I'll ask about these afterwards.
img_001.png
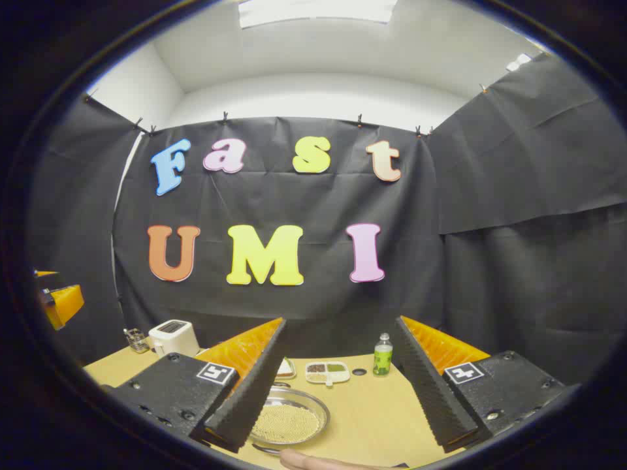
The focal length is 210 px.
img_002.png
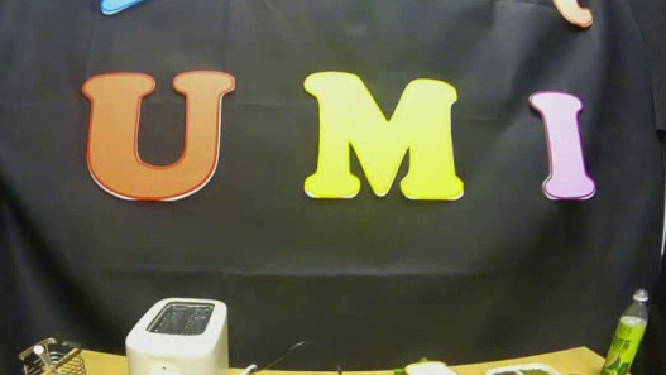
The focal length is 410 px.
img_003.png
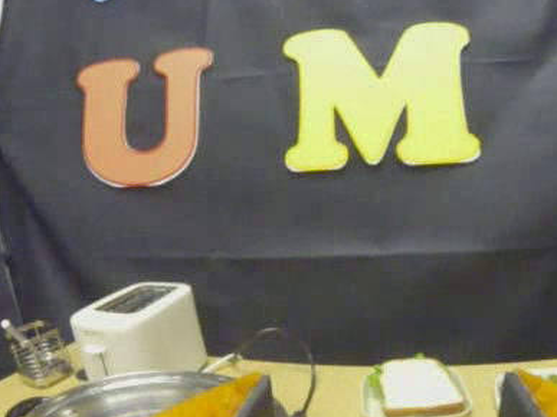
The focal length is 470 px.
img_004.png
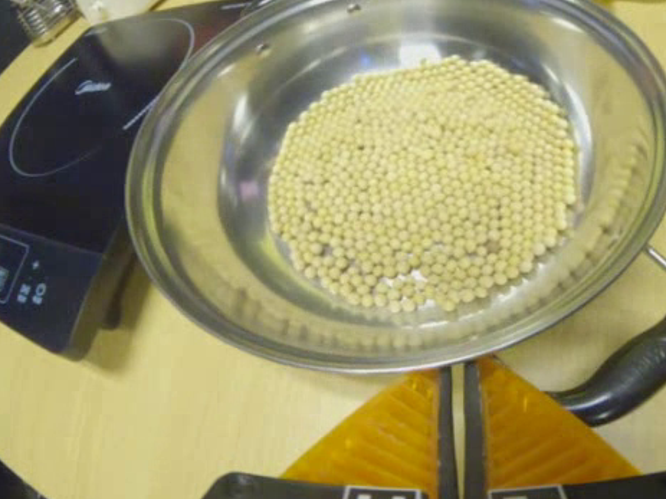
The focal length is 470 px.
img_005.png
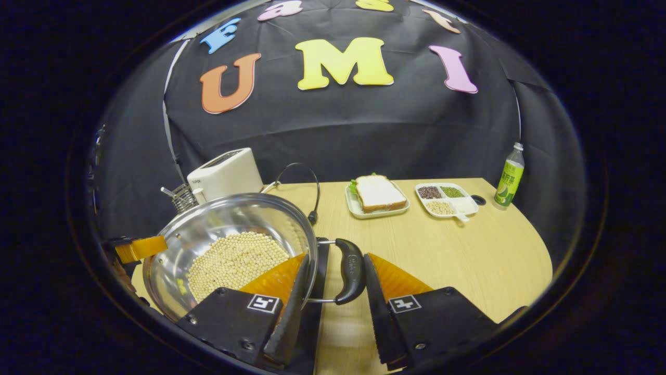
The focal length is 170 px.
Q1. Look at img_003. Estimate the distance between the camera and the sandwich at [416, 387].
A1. ~56.5cm

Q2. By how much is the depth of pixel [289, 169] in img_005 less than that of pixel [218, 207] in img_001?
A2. 30.8cm

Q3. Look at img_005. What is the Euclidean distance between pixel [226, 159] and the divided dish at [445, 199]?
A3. ~59.3cm

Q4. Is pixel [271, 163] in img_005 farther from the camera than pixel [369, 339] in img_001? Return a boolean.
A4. false

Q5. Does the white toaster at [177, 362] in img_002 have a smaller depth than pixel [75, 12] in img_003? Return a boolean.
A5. true

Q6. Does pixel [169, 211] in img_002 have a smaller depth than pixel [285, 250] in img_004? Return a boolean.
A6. false

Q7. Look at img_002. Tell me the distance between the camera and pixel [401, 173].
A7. ~86.4cm

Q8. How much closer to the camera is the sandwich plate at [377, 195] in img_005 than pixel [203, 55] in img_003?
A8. 48.6cm

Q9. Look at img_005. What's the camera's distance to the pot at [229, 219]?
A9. ~23.2cm

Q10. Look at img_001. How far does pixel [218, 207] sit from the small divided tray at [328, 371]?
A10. ~96.8cm

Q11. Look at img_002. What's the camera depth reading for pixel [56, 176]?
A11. ~69.1cm

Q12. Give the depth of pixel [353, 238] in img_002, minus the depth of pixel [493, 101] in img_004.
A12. 59.3cm

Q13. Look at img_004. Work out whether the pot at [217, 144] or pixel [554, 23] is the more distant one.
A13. the pot at [217, 144]

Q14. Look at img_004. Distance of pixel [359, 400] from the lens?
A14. ~21.7cm

